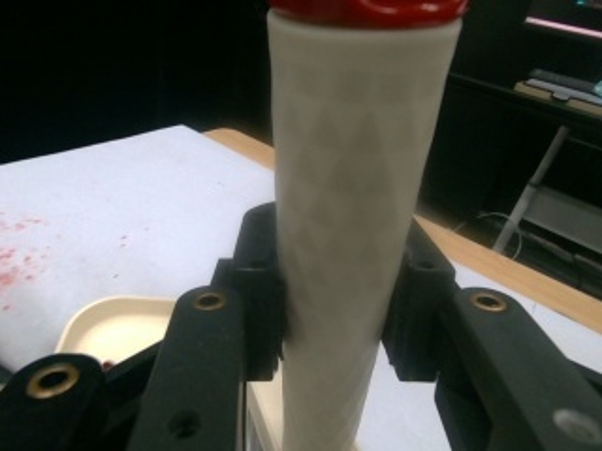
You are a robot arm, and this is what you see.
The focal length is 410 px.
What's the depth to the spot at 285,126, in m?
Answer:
Seen from the camera, the spot at 285,126 lies at a depth of 0.062 meters.
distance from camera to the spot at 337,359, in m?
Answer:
Looking through the camera, the spot at 337,359 is about 0.085 meters away.
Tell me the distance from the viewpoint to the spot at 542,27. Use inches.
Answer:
In camera coordinates, the spot at 542,27 has a depth of 55.5 inches.
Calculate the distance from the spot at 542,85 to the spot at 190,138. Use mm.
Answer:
A string stretched from the spot at 542,85 to the spot at 190,138 would measure 1015 millimeters.
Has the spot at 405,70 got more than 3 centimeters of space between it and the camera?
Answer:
yes
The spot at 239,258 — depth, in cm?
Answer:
The spot at 239,258 appears at a camera distance of 8.0 centimeters.
